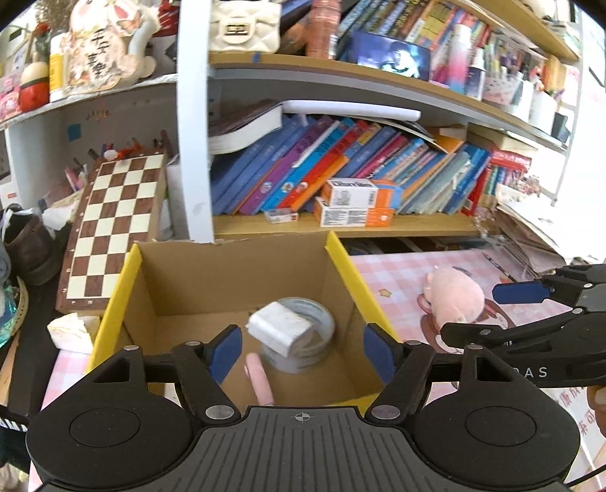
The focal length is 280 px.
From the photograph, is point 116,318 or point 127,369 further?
point 116,318

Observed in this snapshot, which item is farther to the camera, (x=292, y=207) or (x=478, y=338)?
(x=292, y=207)

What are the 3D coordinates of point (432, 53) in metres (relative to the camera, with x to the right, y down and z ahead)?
(0.249, -0.403, 0.395)

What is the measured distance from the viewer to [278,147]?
46.4 cm

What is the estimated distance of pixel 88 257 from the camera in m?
0.313

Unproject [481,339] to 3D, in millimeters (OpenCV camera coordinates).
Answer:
(104, 46, 138)

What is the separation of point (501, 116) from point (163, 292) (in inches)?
26.68

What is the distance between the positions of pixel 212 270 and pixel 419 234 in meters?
0.417

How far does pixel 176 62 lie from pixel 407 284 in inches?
20.97

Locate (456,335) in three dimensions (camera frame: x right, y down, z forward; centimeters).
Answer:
(10.1, 4.9, 16.3)

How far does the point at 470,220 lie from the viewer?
620 millimetres

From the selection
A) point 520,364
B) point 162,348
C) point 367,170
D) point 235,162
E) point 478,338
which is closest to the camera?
point 520,364

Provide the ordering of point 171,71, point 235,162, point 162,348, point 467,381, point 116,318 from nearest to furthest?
point 467,381 → point 116,318 → point 162,348 → point 171,71 → point 235,162

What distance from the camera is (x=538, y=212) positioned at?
526 mm

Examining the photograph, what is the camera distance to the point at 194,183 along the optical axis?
1.238 feet

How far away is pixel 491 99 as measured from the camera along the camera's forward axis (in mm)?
423

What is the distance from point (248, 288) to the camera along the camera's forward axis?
35.2 cm

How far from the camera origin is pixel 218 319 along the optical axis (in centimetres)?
35.5

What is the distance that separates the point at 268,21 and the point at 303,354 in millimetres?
426

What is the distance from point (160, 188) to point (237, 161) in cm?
14.1

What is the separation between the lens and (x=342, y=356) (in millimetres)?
315

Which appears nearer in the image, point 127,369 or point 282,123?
point 127,369

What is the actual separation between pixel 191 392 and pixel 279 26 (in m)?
0.490
